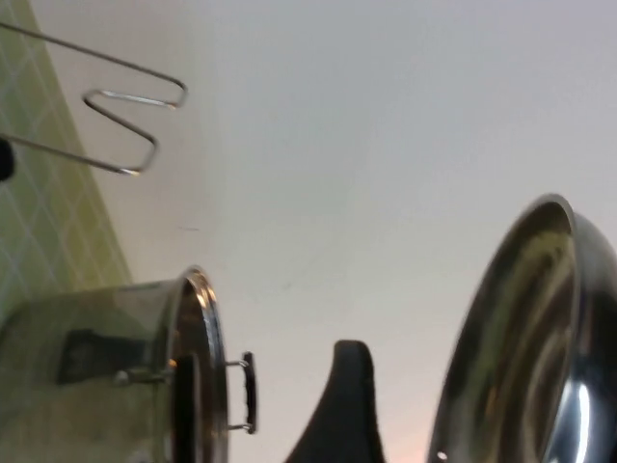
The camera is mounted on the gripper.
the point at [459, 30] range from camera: 525mm
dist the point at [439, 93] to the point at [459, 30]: 59mm
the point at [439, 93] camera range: 559mm
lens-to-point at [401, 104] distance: 569mm
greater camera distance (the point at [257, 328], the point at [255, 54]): the point at [257, 328]
